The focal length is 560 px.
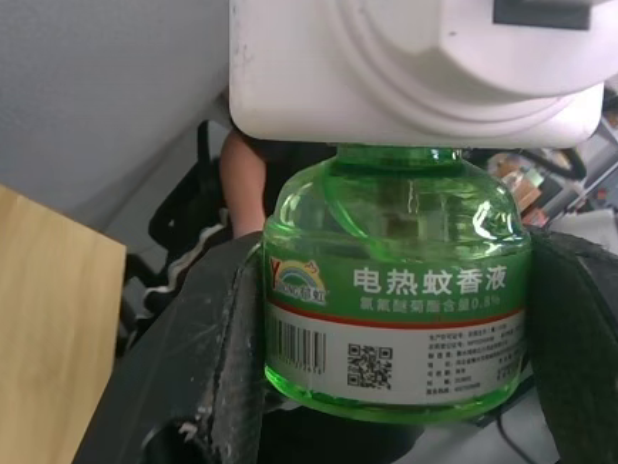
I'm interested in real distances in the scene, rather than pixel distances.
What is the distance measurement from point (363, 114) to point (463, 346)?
3.5 cm

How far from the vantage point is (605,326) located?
0.216 ft

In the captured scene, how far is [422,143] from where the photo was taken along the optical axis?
7.7cm

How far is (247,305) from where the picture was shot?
8.1 centimetres

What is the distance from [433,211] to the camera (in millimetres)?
80

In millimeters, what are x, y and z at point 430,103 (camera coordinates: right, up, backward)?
(15, 16, -71)

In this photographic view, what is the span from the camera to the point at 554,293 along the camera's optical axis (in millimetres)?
80

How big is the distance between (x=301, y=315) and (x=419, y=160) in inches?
1.12

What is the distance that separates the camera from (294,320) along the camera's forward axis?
84mm

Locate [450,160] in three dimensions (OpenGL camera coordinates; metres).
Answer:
(0.021, 0.011, -0.084)

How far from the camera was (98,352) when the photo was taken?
0.401m

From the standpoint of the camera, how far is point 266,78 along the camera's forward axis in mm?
82

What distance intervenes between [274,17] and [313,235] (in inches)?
1.24

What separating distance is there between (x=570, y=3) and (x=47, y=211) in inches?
18.39

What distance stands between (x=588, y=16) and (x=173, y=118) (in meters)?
0.796

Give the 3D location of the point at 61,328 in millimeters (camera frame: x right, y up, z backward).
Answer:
(-166, -64, -396)

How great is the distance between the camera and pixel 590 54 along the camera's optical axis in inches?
2.55
